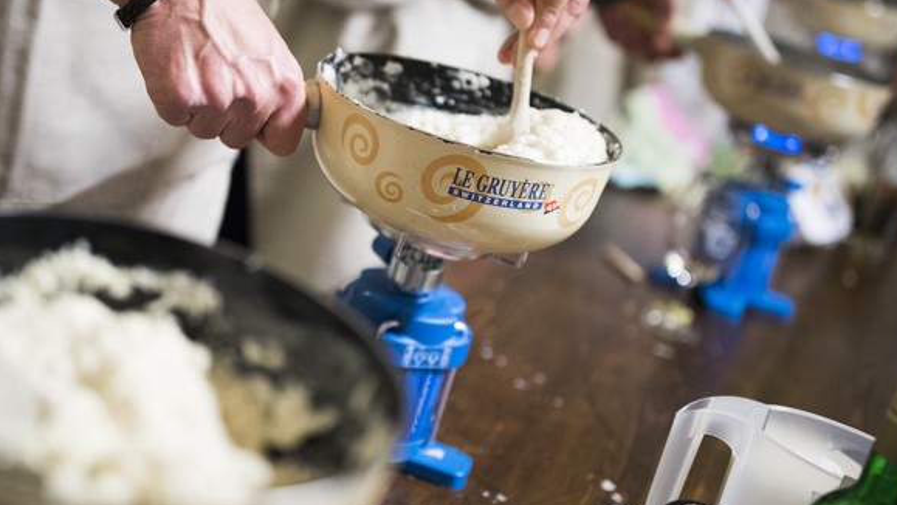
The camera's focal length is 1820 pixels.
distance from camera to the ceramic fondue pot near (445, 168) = 40.1 in
